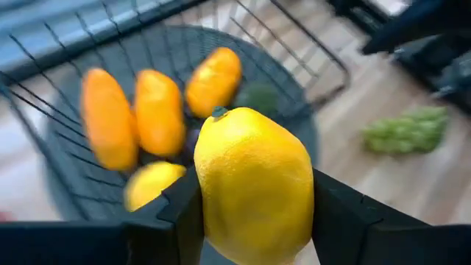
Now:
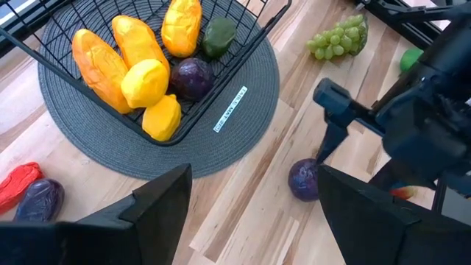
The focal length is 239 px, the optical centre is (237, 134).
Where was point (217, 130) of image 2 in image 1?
hidden
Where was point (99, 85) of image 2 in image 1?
[97, 139]
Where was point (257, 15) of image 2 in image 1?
[304, 87]
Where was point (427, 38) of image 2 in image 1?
out of view
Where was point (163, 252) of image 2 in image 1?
on the gripper
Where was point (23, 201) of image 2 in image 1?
out of view
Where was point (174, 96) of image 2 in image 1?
[180, 166]
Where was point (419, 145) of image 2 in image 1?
moved
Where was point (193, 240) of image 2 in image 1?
out of view
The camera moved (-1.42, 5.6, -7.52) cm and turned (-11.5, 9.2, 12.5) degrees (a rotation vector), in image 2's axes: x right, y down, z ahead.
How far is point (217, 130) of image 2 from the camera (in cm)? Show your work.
Same point in image 1: hidden, so can't triangulate
Depth by eye ~ 37.9 cm
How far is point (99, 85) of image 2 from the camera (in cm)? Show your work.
Same point in image 1: (97, 139)
Lens distortion: small
With the camera's turn undone = (97, 139) rotated by (11.5, -9.2, -12.5) degrees = (39, 127)
Disparity in x = 39 - 99 = -60 px
Pixels from centre = 39 - 237 = -198 px
Depth = (focal length * move right - pixels from centre * move ahead) / disparity = (239 * (-1.42) - (-198) * (-7.52)) / (-60) = (-339.38 - 1488.96) / (-60) = -1828.34 / (-60) = 30.5 cm
